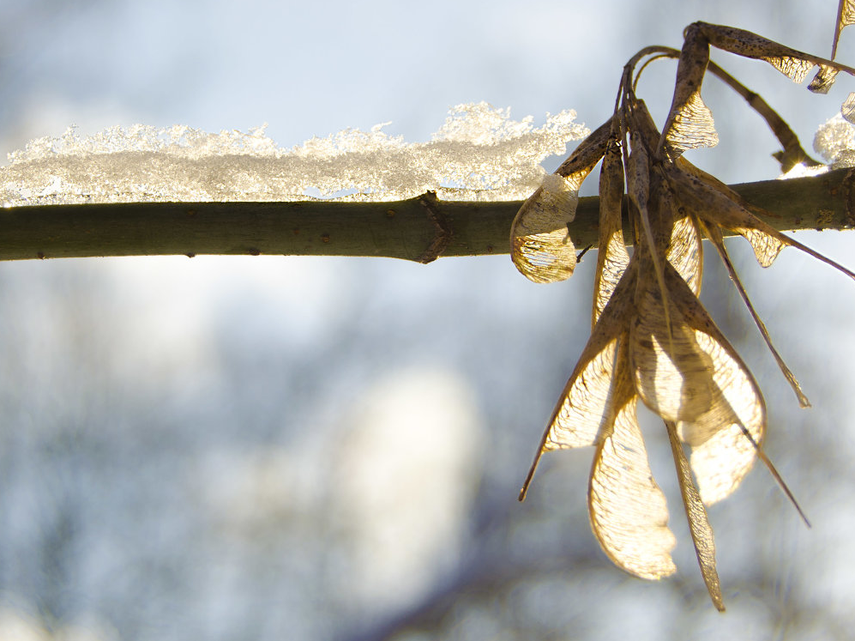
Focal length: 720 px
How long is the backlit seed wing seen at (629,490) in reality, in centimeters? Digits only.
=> 3.4
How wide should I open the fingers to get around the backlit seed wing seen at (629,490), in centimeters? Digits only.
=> 1.0
